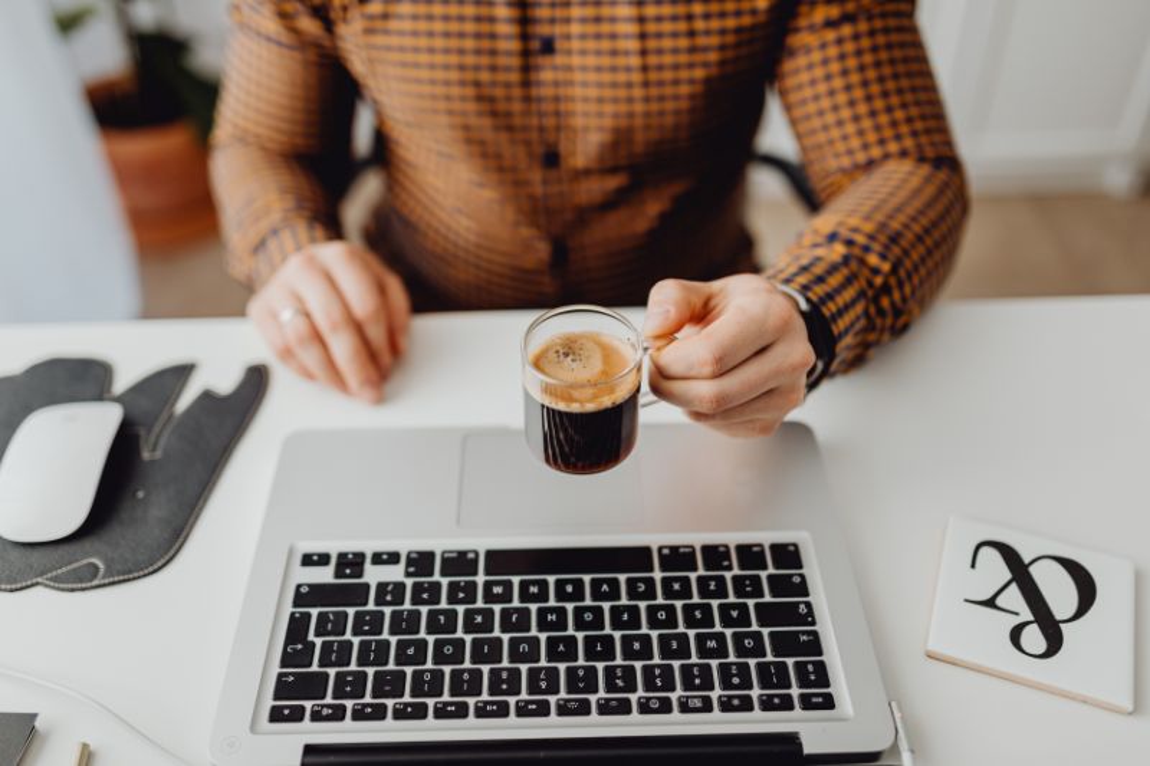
Operator: From where this photo was taken, how far away is the wristwatch at (814, 335) in inches?
Robot: around 30.3 inches
Operator: From where this photo was taken, how far away is the laptop keyboard at (551, 635) in inches?
Robot: around 26.4 inches
Operator: From where this photo was taken, how far away is the glass mug at (582, 388) in inches?
Robot: around 26.0 inches
